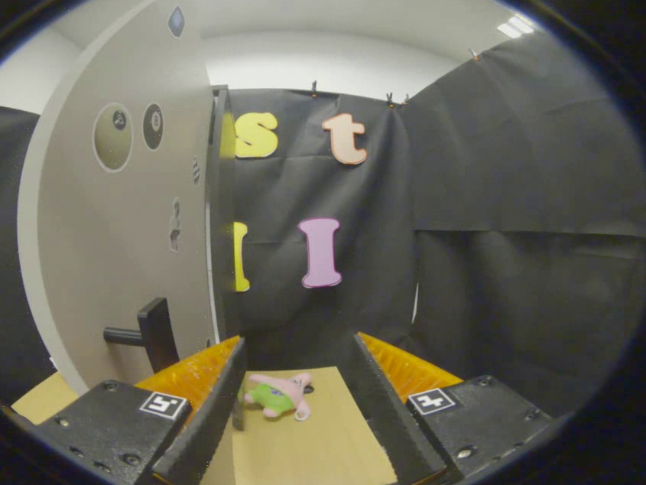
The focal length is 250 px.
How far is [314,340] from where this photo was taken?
0.98 metres

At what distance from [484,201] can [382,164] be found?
0.48 m

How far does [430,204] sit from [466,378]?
799 millimetres

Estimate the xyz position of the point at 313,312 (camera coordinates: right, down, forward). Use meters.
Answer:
(-0.035, 0.327, 0.971)

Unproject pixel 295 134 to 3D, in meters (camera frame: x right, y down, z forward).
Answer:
(-0.099, -0.508, 0.915)

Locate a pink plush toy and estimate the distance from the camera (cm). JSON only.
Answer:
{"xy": [281, 396], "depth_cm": 59.0}

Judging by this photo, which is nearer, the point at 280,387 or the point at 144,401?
the point at 144,401

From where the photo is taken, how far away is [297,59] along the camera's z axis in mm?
899

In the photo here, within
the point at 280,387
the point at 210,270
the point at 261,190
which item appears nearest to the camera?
the point at 210,270

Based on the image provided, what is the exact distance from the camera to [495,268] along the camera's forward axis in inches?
25.04

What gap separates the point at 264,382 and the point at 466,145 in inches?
43.54

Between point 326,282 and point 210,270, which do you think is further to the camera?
point 326,282

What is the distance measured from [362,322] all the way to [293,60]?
58.18 inches

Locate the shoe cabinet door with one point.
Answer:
(121, 216)

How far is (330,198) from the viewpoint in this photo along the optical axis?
955 mm

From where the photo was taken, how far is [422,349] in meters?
0.93

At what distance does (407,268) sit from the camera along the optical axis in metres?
1.01

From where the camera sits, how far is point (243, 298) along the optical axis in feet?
2.97

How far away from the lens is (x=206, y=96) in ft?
1.09
